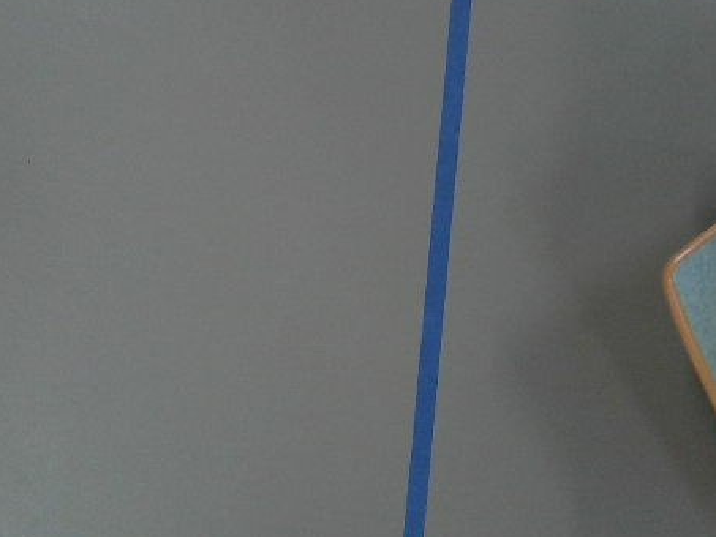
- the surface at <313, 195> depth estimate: 37 centimetres
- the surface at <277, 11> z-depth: 36 centimetres
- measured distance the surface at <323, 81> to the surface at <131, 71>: 10 centimetres
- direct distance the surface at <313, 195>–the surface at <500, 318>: 11 centimetres
